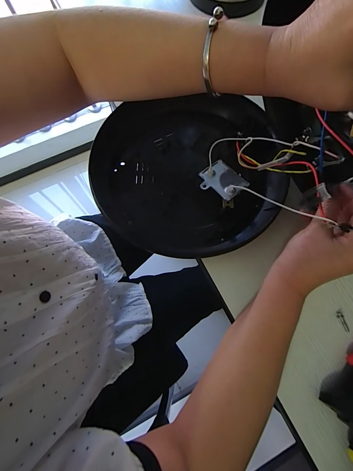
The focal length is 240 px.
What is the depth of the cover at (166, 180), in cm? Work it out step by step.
Endpoints: (89, 177), (289, 177)
Physical span ≈ 27.8 cm
Apparent span = 289 − 89 = 200 px
Depth = focal length × physical span / apparent span = 240 × 27.8 / 200 = 33.4 cm
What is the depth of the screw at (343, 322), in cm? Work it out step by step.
Endpoints: (337, 309), (348, 332)
Physical span ≈ 3.0 cm
Apparent span = √((348 − 337)² + (332 − 309)²) = 25 px
Depth = focal length × physical span / apparent span = 240 × 3.0 / 25 = 28.8 cm
